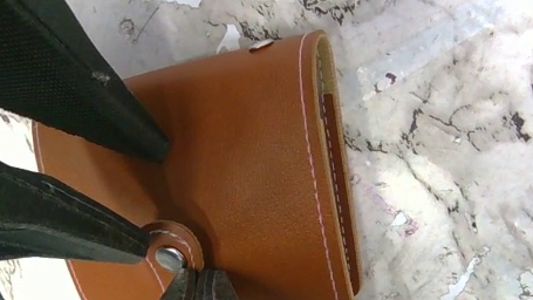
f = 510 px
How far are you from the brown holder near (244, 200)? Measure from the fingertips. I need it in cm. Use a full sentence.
From the end effector fingertips to the brown holder near (244, 200) it is 2.8 cm.
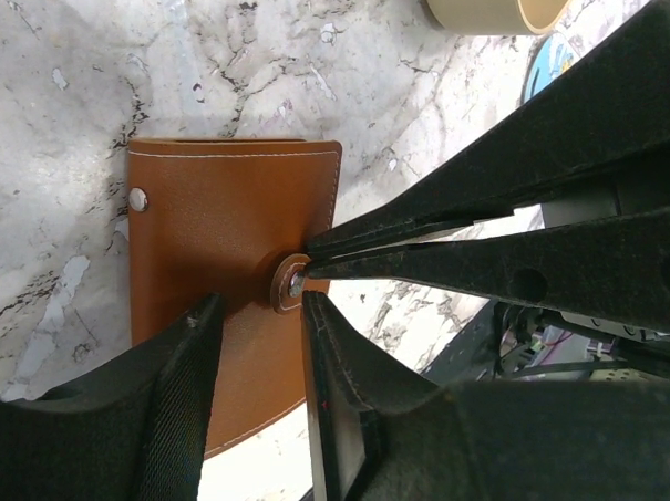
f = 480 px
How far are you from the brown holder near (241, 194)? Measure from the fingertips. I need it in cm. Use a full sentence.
From the end effector fingertips to the brown holder near (241, 194) it is 3.4 cm.
